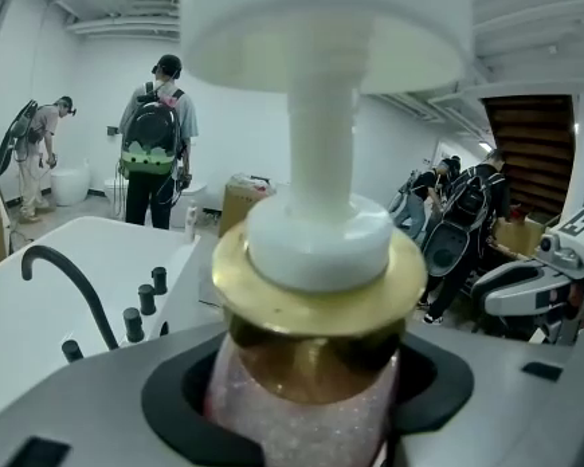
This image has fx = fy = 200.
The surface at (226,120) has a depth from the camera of 2577 mm.
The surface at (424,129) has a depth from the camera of 3160 mm.
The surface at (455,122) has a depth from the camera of 2666 mm.
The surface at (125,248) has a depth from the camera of 845 mm.
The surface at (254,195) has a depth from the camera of 2248 mm.
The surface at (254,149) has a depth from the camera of 2807 mm.
